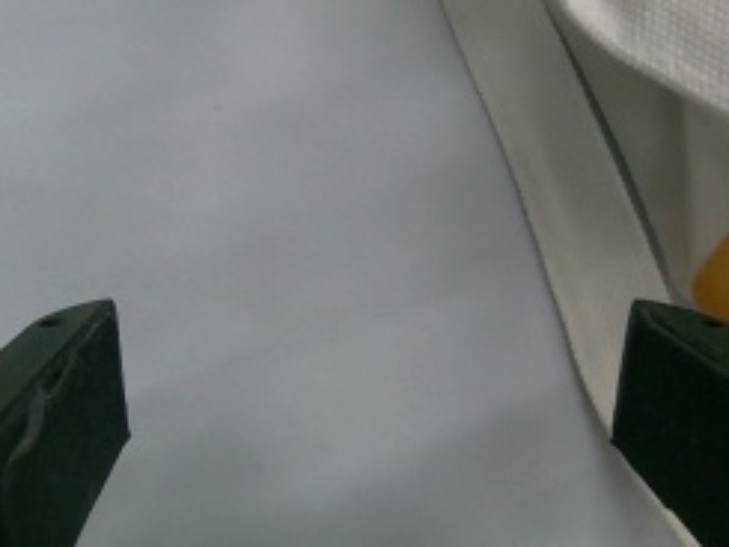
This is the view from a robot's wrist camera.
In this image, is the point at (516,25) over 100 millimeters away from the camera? yes
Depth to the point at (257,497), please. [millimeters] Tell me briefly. Roughly 138 millimeters from the viewpoint.
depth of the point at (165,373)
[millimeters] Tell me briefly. 140 millimeters, roughly.
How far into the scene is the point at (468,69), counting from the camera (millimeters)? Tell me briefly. That's 176 millimeters.
